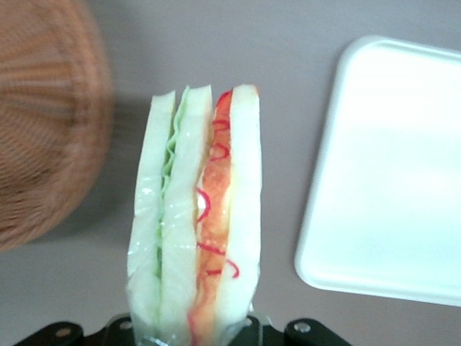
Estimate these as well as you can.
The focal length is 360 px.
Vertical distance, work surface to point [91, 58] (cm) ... 3
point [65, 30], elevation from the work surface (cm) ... 2
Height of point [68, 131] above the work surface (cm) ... 2
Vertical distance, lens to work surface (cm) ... 35
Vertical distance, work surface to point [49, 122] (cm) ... 2
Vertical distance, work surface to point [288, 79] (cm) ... 0
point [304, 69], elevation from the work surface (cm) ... 0
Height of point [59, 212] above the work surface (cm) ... 5
